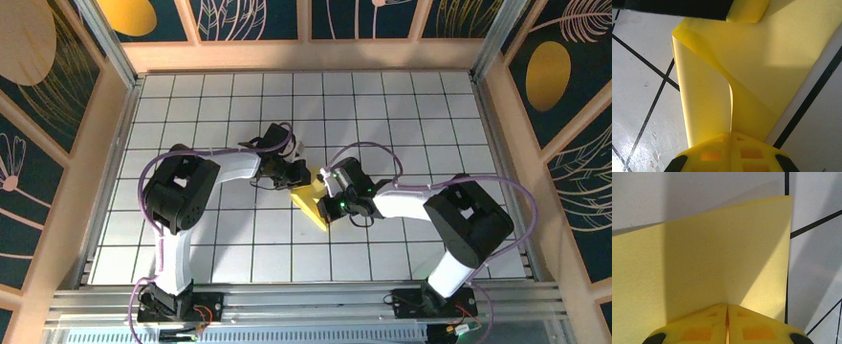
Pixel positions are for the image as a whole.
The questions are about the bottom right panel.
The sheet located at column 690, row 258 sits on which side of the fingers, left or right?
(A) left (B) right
A
